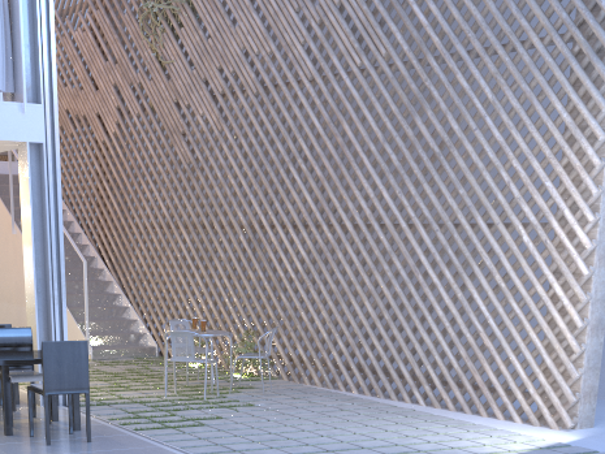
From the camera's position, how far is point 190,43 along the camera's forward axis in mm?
7636

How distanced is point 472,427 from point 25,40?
107 inches

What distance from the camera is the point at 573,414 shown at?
5.09 meters

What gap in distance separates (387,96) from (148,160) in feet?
8.12

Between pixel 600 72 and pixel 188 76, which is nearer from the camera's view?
pixel 600 72

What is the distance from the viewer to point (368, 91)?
20.4 ft

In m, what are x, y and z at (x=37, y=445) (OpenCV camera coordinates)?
(-1.08, 0.85, 4.30)

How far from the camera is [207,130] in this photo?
7.47 m

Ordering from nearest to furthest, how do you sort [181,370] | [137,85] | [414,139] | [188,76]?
[414,139] < [181,370] < [188,76] < [137,85]

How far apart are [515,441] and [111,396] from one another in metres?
2.28

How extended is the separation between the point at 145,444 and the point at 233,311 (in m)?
2.85

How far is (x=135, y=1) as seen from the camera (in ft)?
26.9

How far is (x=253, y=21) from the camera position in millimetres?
7086

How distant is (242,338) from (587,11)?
2.81 metres

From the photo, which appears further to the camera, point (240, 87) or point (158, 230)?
point (158, 230)

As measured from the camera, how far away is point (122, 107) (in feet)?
27.4

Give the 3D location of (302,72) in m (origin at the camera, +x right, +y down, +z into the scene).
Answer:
(0.00, -0.80, 6.70)

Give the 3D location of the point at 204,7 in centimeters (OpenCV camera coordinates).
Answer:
(-61, -127, 751)

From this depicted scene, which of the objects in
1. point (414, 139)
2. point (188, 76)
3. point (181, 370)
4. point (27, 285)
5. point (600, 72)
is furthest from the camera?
point (188, 76)

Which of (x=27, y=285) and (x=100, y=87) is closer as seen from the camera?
(x=27, y=285)

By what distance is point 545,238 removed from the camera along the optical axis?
17.1 ft

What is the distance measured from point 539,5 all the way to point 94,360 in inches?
149

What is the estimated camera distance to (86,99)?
8.80 m
